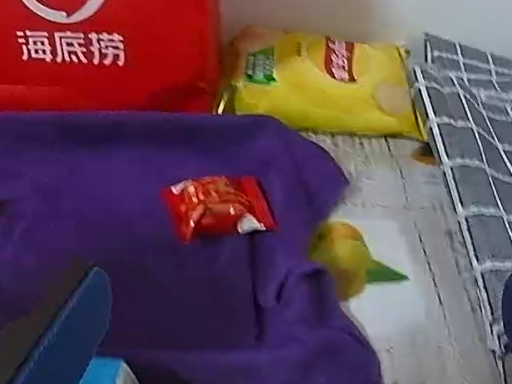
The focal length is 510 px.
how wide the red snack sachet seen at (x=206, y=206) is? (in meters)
About 0.041 m.
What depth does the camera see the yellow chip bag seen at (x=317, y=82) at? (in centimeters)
About 43.4 cm.
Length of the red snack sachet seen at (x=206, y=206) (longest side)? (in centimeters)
About 6.7 cm.
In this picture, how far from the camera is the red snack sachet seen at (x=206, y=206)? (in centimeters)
About 33.0 cm.
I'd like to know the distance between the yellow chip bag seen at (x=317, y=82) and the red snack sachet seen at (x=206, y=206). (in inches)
About 6.2 in.
